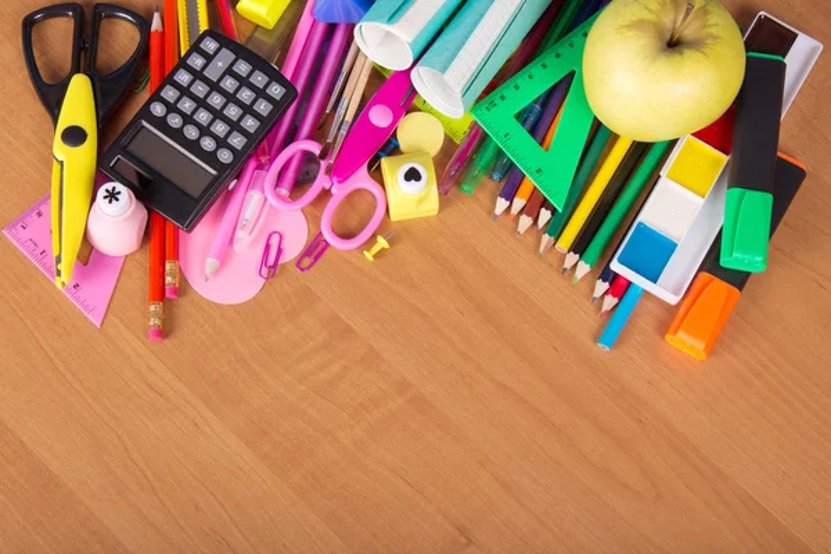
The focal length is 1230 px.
**What's the depth of the calculator located at [198, 128] in this frame?
A) 0.354 meters
B) 0.680 meters**
B)

**How far away from the viewer does the orange highlighter located at [725, 280] sit?
A) 3.353 meters
B) 1.982 meters
C) 0.693 meters
D) 1.172 meters**
C)

**does the camera sit more than 0.3 meters from the green highlighter located at [754, 164]
A) No
B) Yes**
B)

